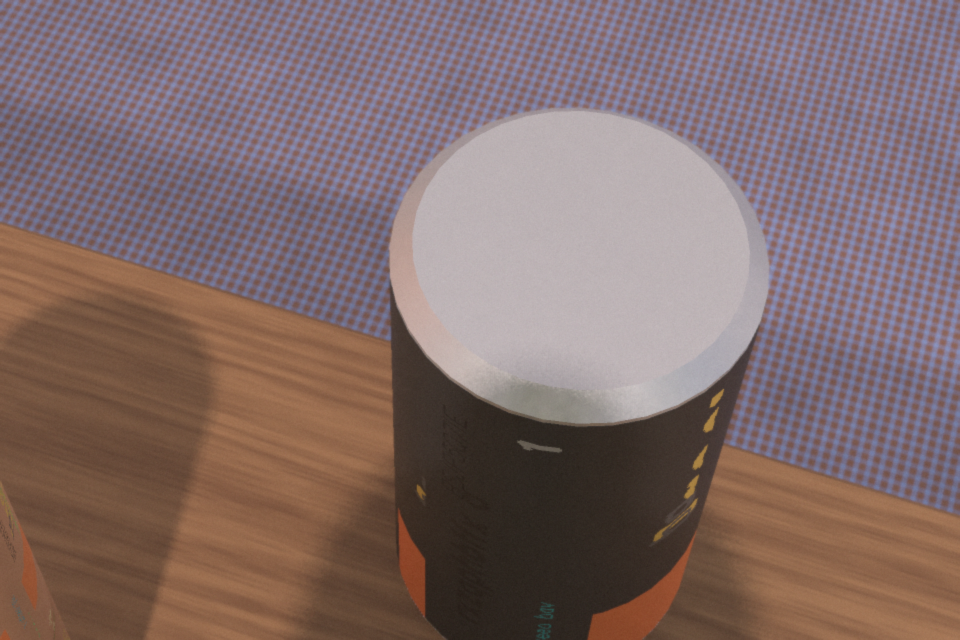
1. Please determine whether the surface at (573, 630) is closer to the camera than the can seen at (564, 370).
no
2. What distance separates the surface at (382, 292) from the can seen at (564, 370)? Tell me briefly.
Close to 117.8 cm.
3. Find the distance between the surface at (630, 92) and the camera. Answer in a sentence.
The depth is 158.5 cm.
4. What depth would a depth sensor at the camera report for the surface at (609, 605)? Answer in a sentence.
The depth is 35.9 cm.
5. the surface at (316, 575) further than 60 cm from cam
no
